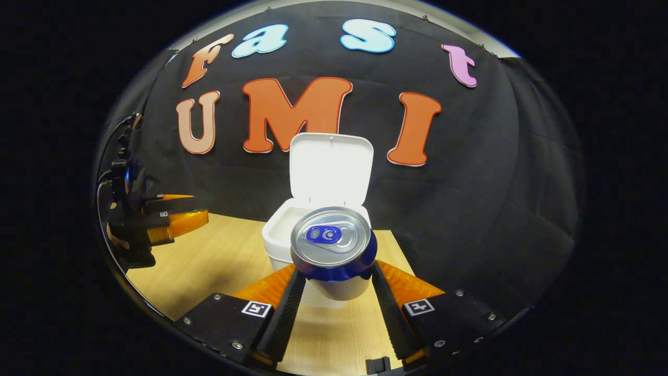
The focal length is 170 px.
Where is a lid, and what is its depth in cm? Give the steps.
Pixel: (330, 157)
Endpoints: (289, 167), (370, 171)
Span in the image = sqrt((370 - 289)^2 + (171 - 167)^2) = 81 px
Actual span ≈ 18.5 cm
Distance = focal length * actual span / span in the image = 170 * 18.5 / 81 = 38.8 cm
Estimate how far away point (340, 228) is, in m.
0.11
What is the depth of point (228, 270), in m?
0.41
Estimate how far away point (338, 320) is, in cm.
30.4
